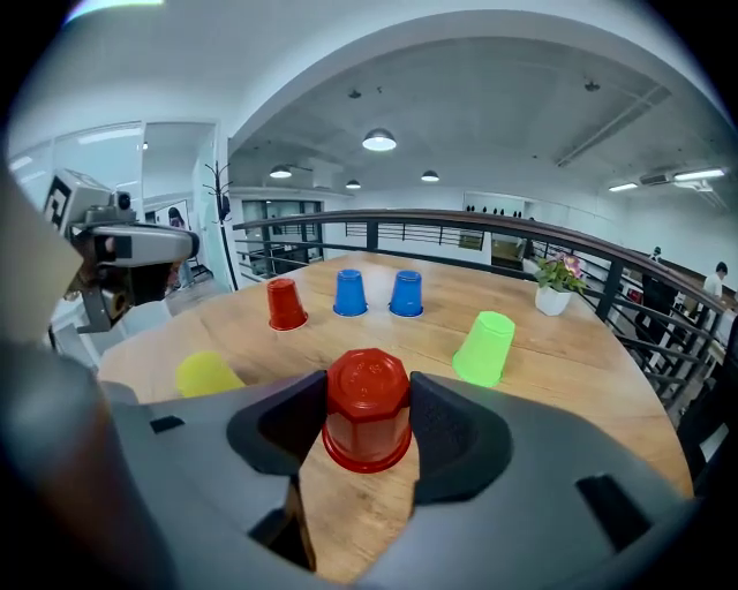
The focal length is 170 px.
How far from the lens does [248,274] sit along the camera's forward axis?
2.31 metres

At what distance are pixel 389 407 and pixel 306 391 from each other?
0.139ft

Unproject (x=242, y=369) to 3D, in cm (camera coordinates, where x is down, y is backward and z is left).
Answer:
(10.7, -19.8, 17.3)

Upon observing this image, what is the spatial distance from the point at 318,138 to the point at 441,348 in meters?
5.43

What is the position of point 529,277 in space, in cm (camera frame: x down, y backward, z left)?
(-6.3, -61.8, -71.6)

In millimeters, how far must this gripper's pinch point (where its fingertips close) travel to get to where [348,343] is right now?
160

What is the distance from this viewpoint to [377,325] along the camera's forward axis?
308mm

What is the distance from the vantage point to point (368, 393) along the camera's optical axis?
3.32 inches

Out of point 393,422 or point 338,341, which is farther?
point 338,341

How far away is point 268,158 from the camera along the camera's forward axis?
374.8 centimetres

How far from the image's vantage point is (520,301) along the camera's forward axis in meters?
0.39

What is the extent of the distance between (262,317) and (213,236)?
101.04 inches

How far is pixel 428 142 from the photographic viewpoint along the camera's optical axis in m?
3.77

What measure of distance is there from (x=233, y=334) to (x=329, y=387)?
281 mm

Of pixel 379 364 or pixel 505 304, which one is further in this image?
pixel 505 304

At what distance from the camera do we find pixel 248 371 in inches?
7.73

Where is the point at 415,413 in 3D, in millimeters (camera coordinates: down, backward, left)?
(66, -82, -25)

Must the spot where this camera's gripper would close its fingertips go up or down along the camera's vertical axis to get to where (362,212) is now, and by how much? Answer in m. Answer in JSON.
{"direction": "up", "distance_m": 0.506}

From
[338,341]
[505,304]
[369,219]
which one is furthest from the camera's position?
[369,219]

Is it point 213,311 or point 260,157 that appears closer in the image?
point 213,311

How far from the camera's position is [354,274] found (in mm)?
326

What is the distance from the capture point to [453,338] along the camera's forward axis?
0.893ft

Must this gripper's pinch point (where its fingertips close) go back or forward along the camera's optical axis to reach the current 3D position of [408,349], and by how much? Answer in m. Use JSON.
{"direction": "forward", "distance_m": 0.144}

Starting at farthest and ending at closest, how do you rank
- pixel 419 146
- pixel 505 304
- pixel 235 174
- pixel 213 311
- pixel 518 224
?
pixel 419 146 > pixel 235 174 > pixel 518 224 > pixel 505 304 > pixel 213 311

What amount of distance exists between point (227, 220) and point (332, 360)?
2.41 meters

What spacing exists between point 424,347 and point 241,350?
0.934 ft

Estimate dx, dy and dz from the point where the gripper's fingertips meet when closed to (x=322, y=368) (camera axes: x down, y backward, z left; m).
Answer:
(0.048, -0.109, 0.055)
